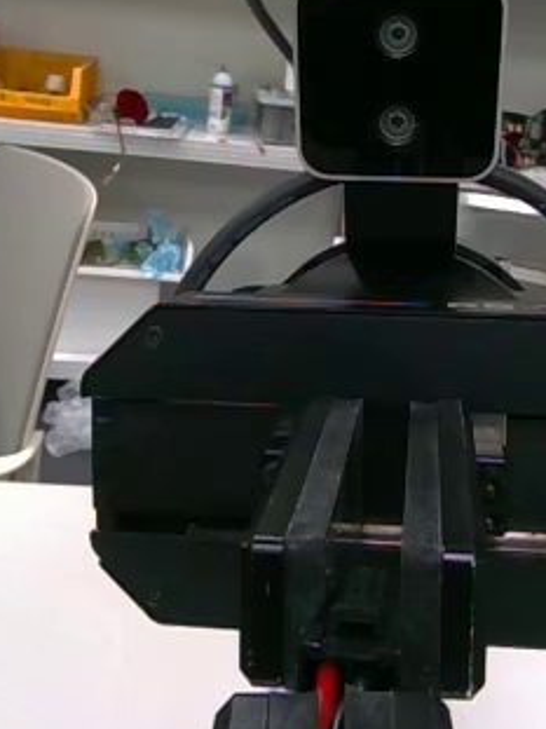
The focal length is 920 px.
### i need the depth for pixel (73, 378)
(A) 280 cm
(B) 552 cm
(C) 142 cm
A

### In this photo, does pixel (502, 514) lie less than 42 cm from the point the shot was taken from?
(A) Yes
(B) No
A

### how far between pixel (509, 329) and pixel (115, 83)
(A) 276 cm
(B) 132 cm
A

